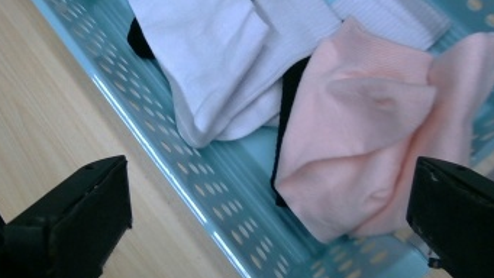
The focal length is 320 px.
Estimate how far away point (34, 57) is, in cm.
27.2
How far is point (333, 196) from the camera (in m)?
0.19
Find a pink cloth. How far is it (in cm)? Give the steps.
Location: (390, 100)
Edge pixels: (298, 91), (466, 158)
Size in pixels = √((466 - 298)² + (158 - 91)²) = 181 px
Real size ≈ 9.2 cm
Depth = focal length · real size / size in pixels = 320 · 9.2 / 181 = 16.3 cm
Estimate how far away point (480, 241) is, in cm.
6.9
